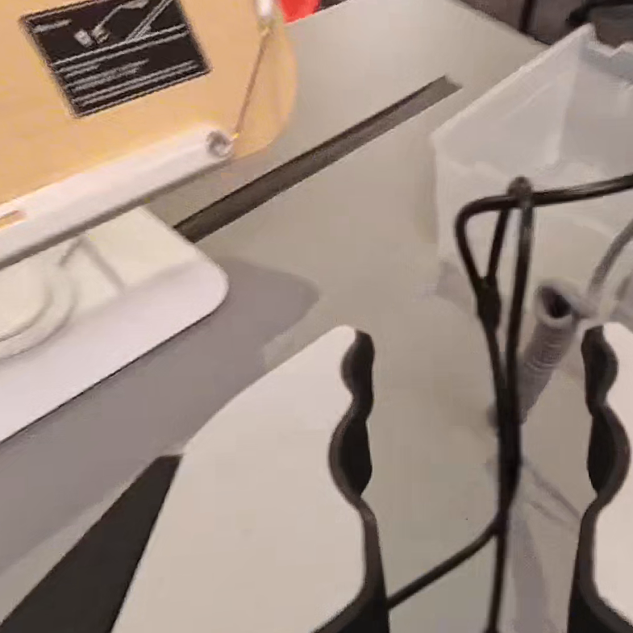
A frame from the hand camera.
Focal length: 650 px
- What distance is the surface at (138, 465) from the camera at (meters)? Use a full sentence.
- In this image, the depth of the surface at (138, 465) is roughly 0.38m.
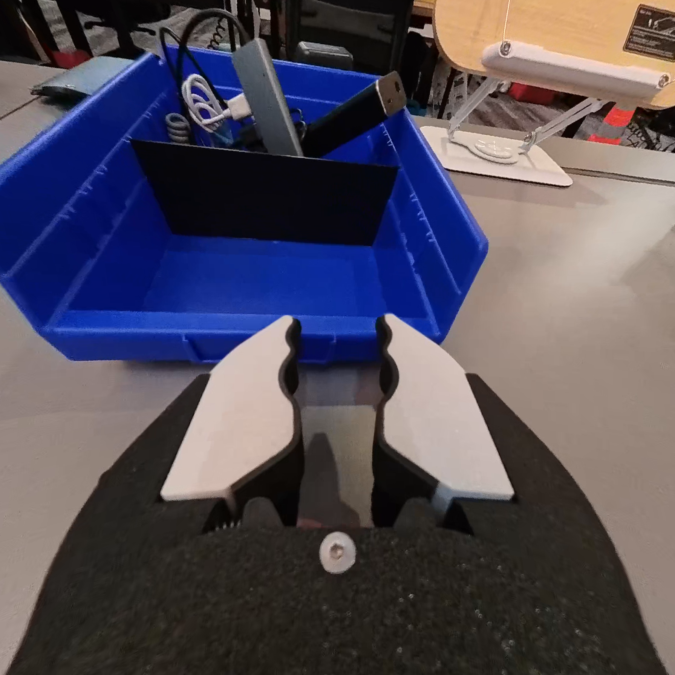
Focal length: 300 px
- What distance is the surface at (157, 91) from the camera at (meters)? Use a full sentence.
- In this image, the depth of the surface at (157, 91) is roughly 0.26m.
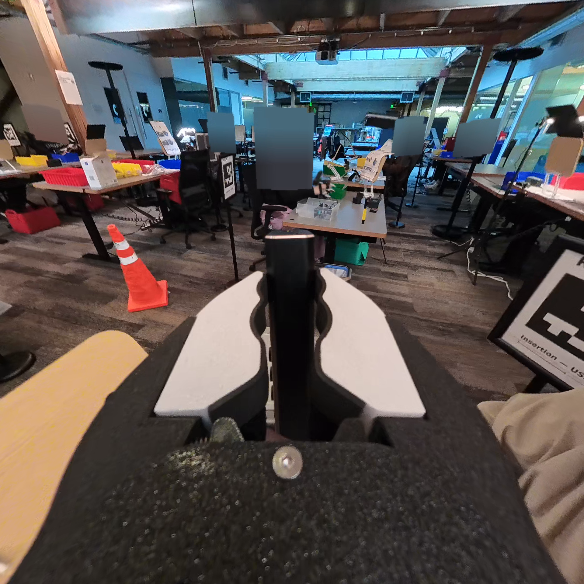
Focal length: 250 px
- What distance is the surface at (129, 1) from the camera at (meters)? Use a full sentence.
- In this image, the depth of the surface at (129, 1) is roughly 3.42m.
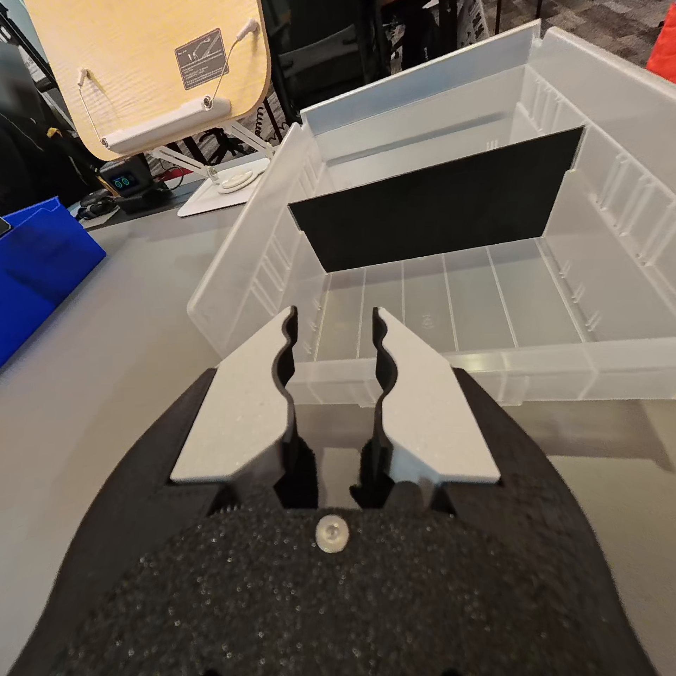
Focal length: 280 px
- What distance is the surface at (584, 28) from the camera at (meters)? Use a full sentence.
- In this image, the depth of the surface at (584, 28) is roughly 2.19m.
